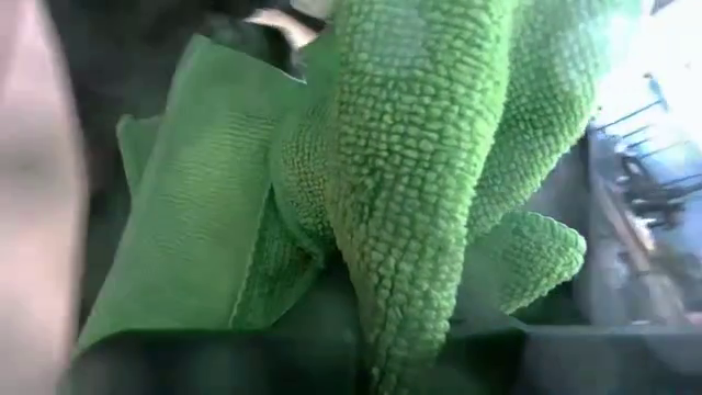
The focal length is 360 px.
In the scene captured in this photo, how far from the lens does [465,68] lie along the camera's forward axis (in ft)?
0.221

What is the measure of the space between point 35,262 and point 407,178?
185 mm

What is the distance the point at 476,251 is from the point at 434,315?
41 millimetres

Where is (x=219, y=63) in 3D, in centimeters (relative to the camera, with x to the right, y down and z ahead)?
(-4.3, -4.4, 11.9)

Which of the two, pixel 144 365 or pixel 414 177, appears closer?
pixel 144 365

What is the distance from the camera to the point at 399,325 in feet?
0.212

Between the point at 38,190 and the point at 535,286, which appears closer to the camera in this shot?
the point at 535,286

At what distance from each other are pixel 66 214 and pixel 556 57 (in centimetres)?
21.7

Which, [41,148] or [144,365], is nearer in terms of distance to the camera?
[144,365]

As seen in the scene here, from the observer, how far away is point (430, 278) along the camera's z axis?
6.6 cm

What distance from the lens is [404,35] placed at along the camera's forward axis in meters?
0.065

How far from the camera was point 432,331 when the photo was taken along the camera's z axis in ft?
0.207

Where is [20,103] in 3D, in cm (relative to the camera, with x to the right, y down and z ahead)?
(-17.1, -4.7, 18.4)

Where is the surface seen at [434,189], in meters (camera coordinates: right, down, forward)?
(0.016, -0.001, 0.067)

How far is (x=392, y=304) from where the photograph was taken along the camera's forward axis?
0.066 m

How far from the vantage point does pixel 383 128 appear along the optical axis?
0.223 feet

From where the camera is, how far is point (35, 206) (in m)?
0.171

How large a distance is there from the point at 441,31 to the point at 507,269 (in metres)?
0.068

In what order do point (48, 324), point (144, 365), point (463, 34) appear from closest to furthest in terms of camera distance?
1. point (144, 365)
2. point (463, 34)
3. point (48, 324)

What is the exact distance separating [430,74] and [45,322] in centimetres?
19.0

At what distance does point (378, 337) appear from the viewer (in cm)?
6.5

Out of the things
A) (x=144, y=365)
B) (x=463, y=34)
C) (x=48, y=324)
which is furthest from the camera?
(x=48, y=324)
